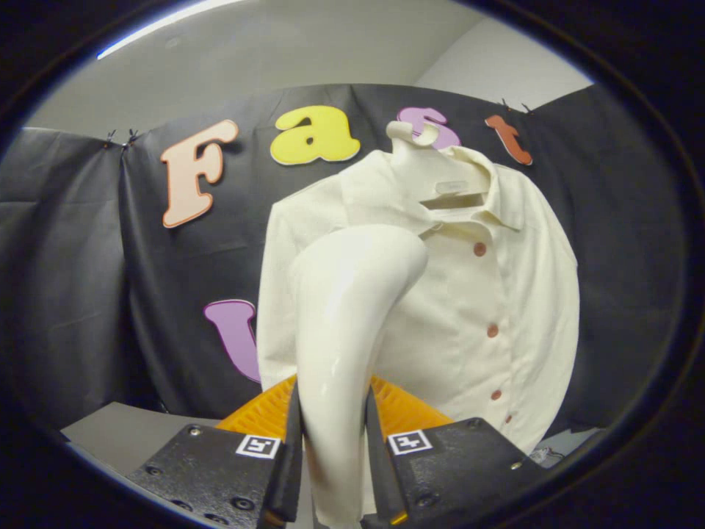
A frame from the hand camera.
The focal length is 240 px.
**From where this photo was taken, how far away is the point at (x=313, y=397), in mm?**
Somewhere near 98 millimetres.

**Using depth, how far is the point at (x=178, y=374) from the point at (x=313, y=397), in mm?**
Around 666 millimetres, point to point.

**Nearer to camera: the point at (x=394, y=422), or the point at (x=273, y=109)?**
The point at (x=394, y=422) is closer.

